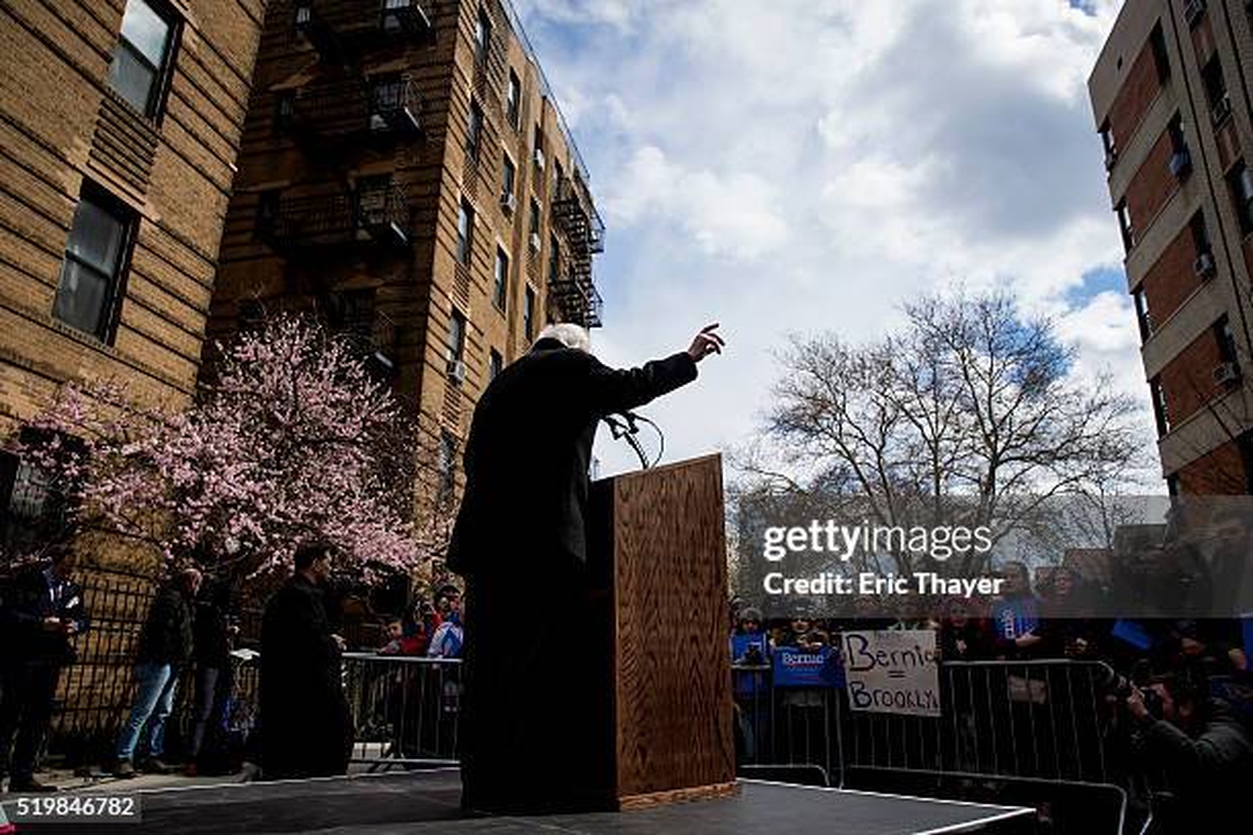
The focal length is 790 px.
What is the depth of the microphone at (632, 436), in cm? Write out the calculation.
Edge pixels: (609, 414), (657, 465)
True size parallel to the image plane ≈ 33.4 cm
Size in pixels = √((657 − 609)² + (465 − 414)²) = 70 px
Depth = focal length × true size / size in pixels = 790 × 33.4 / 70 = 376.9 cm
